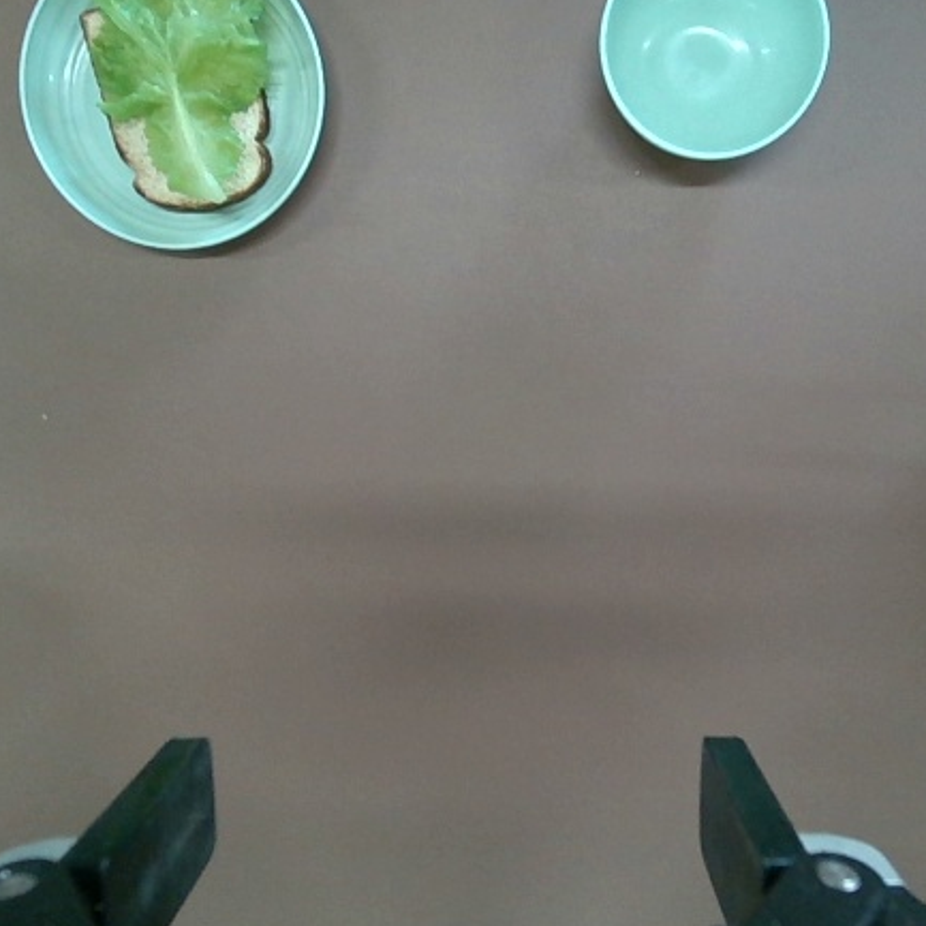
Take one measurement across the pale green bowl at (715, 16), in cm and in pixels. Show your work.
True span ~ 13.6 cm
Edge pixels: (599, 40), (828, 40)
Span in pixels = 828 - 599 = 229 px
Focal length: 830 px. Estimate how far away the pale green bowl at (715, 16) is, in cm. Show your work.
Depth = focal length * true span / span in pixels = 830 * 13.6 / 229 = 49.3 cm
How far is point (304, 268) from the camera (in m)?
0.565
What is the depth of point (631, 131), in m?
0.545
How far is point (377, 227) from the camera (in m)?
0.559
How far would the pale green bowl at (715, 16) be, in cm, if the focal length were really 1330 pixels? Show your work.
Depth = focal length * true span / span in pixels = 1330 * 13.6 / 229 = 79.0 cm
